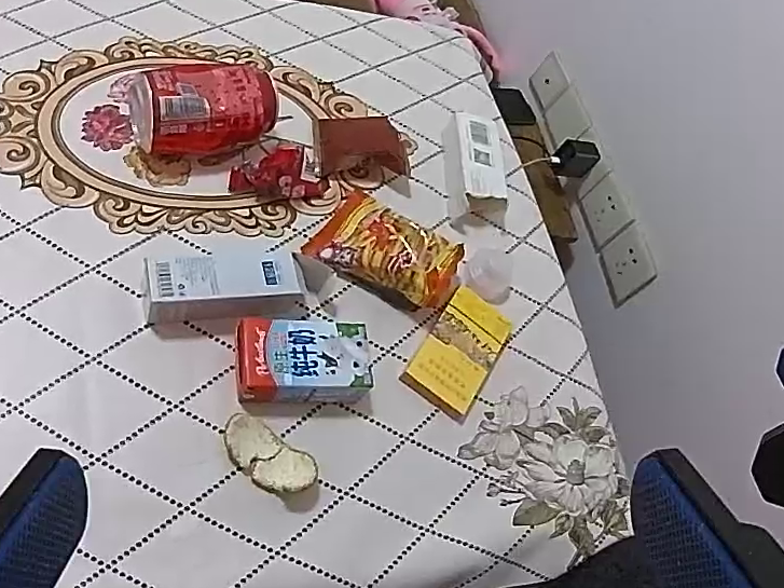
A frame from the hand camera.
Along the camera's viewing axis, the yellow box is 487 millimetres out.
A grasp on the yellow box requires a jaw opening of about 54 millimetres.
